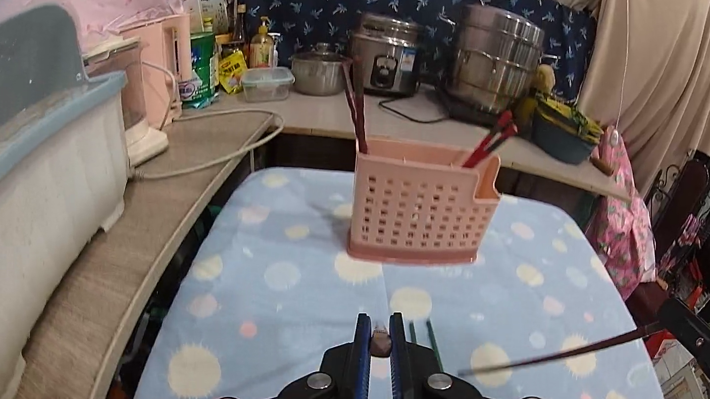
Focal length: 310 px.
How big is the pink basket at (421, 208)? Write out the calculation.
Physical size ≈ 15.7 cm
Opposite edges: (419, 263), (431, 144)
Size in pixels = √((431 - 419)² + (263 - 144)²) = 120 px
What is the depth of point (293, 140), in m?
0.715
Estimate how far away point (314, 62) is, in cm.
73.0
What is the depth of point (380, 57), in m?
0.776
